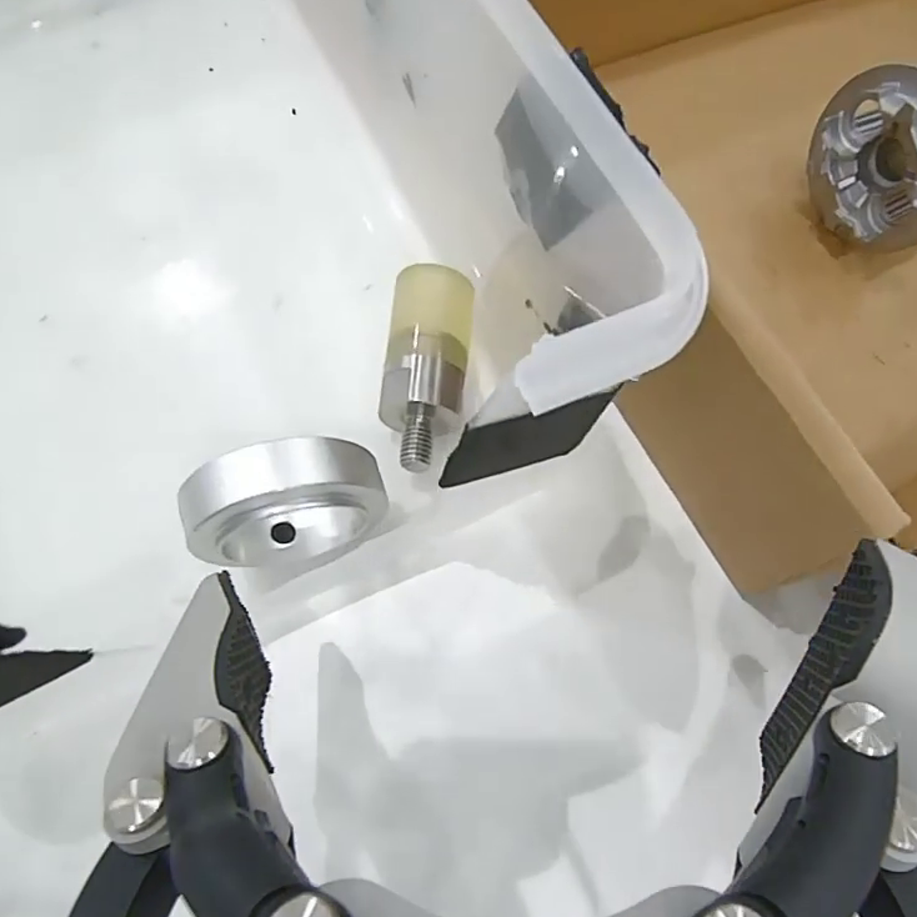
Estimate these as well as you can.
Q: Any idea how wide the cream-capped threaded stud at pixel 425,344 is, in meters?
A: The cream-capped threaded stud at pixel 425,344: about 0.024 m.
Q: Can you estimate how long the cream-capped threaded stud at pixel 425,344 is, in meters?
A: 0.063 m end to end.
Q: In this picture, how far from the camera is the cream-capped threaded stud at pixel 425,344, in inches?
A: 6.9 in.
